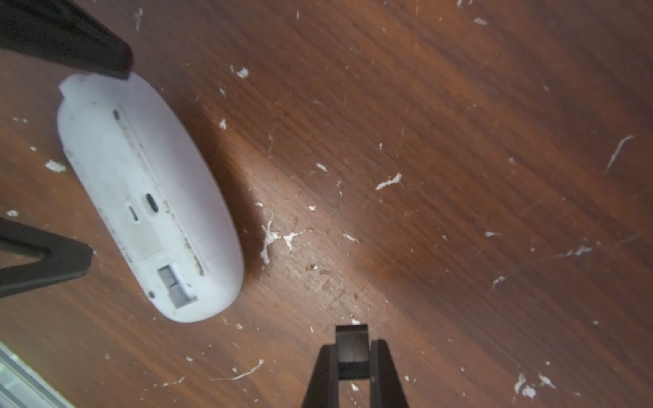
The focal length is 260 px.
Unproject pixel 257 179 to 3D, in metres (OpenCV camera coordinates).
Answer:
(-0.034, -0.011, 0.132)

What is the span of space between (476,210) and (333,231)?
0.066 meters

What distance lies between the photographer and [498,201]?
0.107 metres

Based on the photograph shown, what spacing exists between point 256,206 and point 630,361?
0.615 ft

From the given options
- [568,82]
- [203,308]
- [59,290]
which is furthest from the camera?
[59,290]

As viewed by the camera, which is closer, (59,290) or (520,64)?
(520,64)

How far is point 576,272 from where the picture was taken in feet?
0.340

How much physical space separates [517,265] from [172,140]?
6.31 inches

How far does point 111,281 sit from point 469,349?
0.210 meters

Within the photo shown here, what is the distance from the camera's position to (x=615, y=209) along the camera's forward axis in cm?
9.7

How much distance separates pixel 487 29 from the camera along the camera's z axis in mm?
99

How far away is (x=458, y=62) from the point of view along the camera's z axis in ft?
0.337

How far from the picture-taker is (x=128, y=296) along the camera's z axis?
0.164 meters

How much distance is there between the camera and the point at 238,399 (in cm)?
15.8

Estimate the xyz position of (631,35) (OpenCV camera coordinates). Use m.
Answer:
(0.113, -0.058, 0.088)

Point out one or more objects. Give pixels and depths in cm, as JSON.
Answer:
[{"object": "wireless mouse receiver", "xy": [351, 337], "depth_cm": 8.7}]

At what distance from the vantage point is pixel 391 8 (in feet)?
0.347

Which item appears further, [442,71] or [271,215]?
[271,215]
